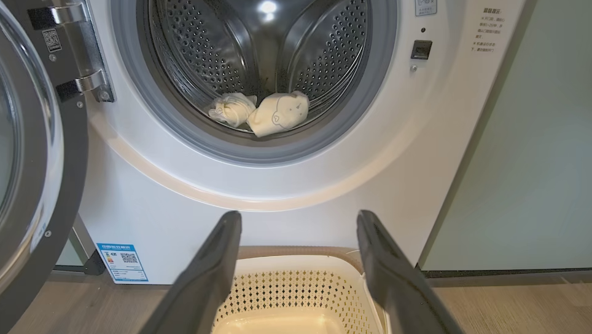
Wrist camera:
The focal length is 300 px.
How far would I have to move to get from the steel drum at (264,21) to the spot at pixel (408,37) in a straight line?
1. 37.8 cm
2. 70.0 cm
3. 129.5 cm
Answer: 1
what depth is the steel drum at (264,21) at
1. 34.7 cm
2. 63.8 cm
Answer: 2
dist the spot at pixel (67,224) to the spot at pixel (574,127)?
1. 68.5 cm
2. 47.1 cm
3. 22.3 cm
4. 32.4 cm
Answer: 1
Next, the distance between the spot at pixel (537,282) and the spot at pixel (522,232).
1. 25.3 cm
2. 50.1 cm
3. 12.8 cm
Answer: 1
